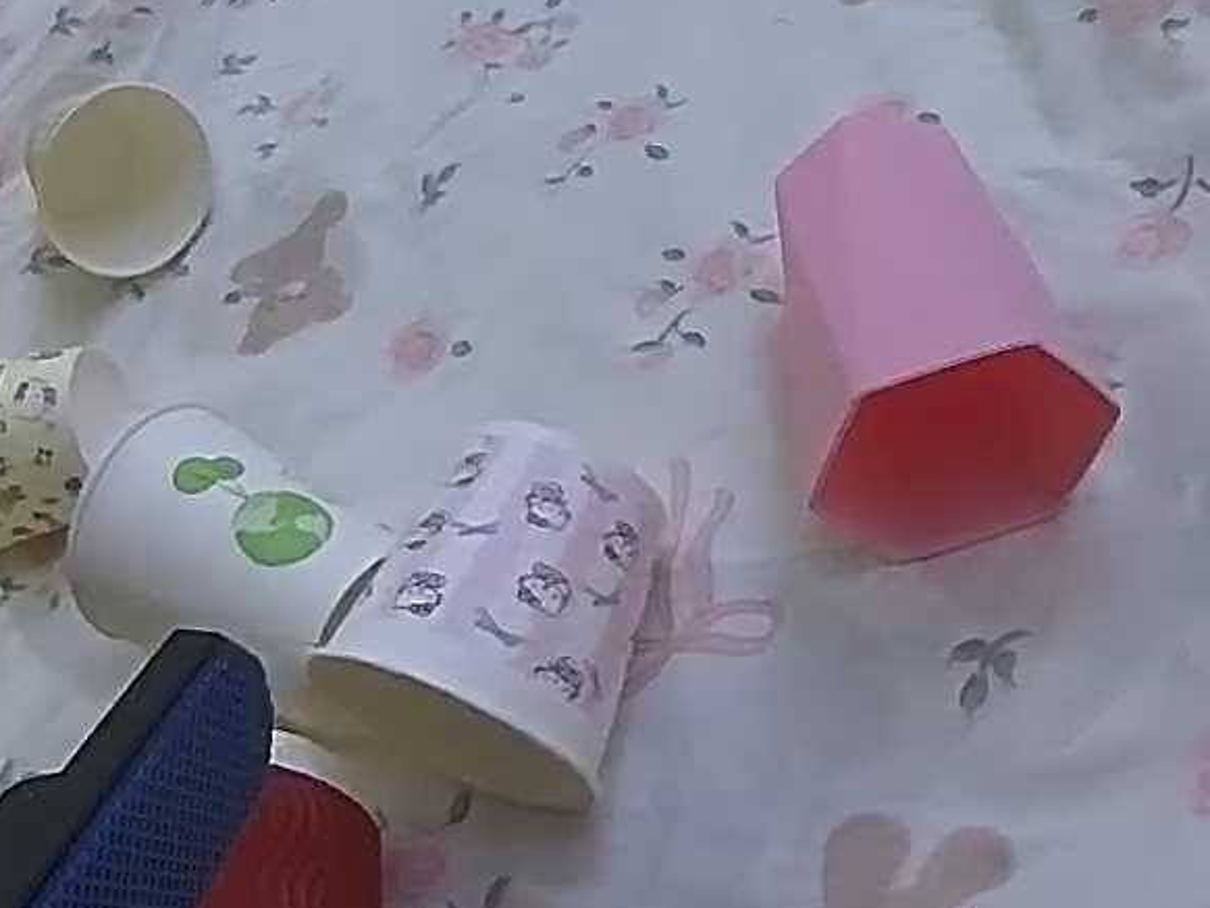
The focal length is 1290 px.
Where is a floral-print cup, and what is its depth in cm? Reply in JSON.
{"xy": [481, 661], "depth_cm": 24.1}
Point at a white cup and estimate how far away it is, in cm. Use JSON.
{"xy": [121, 156], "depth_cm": 42.5}
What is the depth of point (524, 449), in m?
0.278
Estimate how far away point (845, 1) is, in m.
0.418
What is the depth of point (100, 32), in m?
0.548
